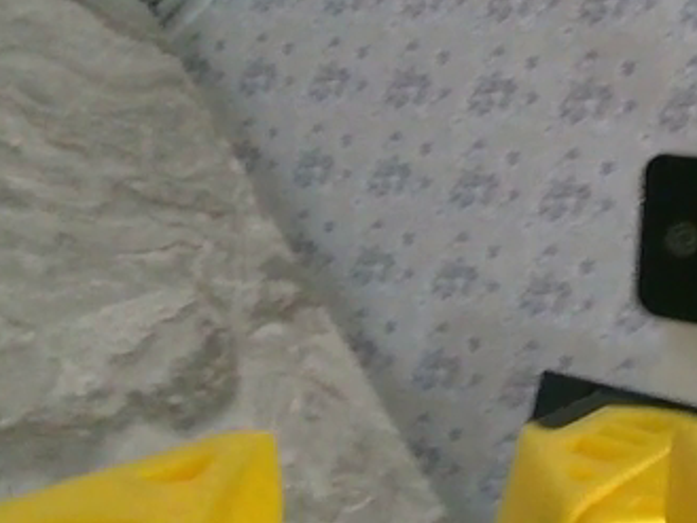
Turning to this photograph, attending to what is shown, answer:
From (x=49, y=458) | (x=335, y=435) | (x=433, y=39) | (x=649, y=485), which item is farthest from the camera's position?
(x=433, y=39)

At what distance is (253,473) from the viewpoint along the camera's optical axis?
0.290 ft

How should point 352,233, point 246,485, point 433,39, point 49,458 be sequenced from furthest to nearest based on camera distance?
point 352,233 → point 433,39 → point 49,458 → point 246,485

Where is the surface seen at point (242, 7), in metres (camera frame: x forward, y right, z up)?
(0.870, -0.111, 0.267)

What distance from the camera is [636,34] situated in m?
0.661

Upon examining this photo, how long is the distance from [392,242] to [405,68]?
0.166 m

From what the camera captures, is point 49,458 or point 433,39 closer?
point 49,458

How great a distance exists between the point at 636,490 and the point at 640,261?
0.286ft

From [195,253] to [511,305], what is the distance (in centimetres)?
27.7

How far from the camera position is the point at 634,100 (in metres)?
0.669

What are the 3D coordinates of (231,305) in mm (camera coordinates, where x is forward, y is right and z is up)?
(684, -90, -33)

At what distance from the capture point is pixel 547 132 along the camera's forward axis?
2.335ft

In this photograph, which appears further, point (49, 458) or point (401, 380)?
point (401, 380)

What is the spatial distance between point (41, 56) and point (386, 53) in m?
0.300

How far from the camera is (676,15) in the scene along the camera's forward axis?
64.3 cm

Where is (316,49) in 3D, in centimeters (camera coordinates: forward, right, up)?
(82.8, -3.2, 21.3)

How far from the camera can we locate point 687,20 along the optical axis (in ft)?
2.096

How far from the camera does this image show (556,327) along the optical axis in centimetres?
72.6

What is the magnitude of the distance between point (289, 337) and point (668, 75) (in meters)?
0.384

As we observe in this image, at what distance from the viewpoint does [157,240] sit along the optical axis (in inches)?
26.23

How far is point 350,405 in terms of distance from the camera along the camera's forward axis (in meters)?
0.722

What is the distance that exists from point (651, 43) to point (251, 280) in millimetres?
391

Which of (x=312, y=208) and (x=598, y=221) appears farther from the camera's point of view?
(x=312, y=208)
